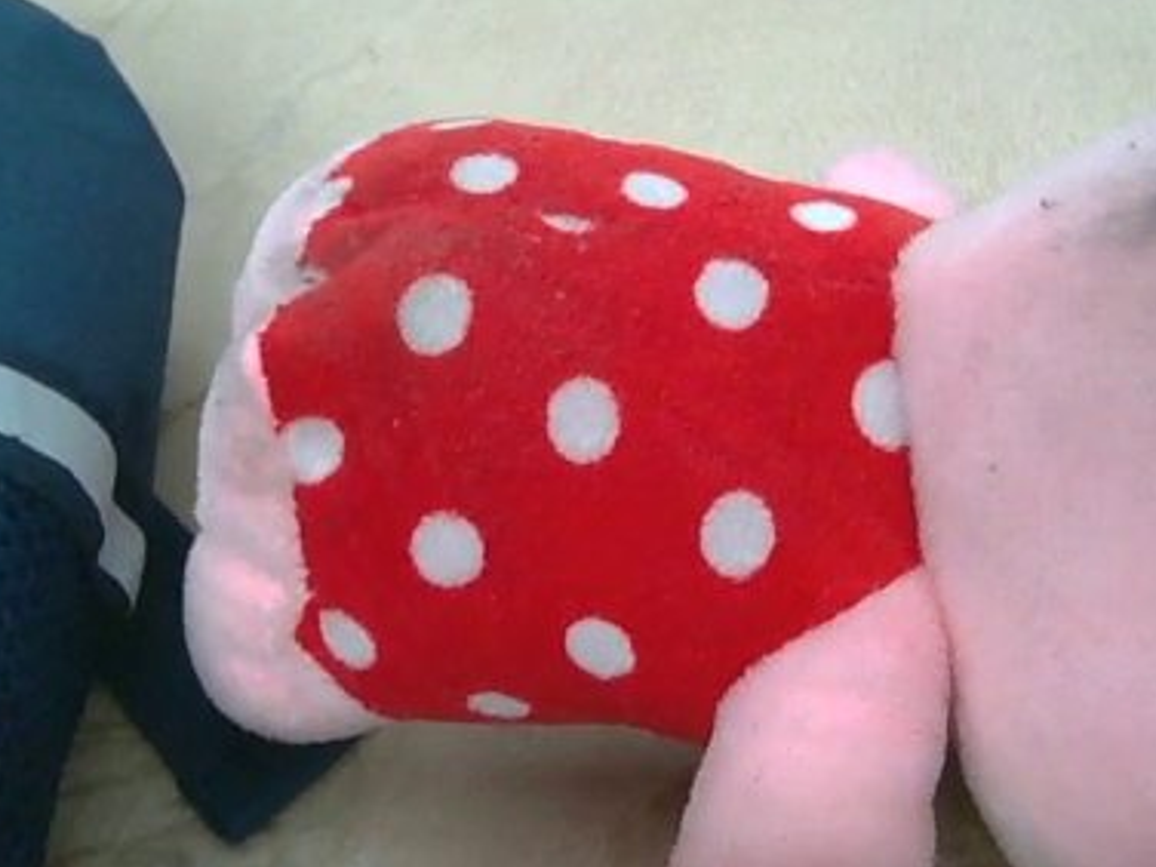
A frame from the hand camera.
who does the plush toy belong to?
i can't tell who owns it from a photo.
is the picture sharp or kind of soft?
it's a bit soft and grainy, though the main shapes are still easy to make out.
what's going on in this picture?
a pink plush toy in red fabric with white dots is lying on a pale surface, with a dark blue object at the left edge.
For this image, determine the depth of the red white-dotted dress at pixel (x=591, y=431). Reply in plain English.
Roughly 0.12 m.
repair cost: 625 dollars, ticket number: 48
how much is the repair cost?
625 dollars
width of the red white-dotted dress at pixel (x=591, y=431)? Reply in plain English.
Around 0.07 m across.
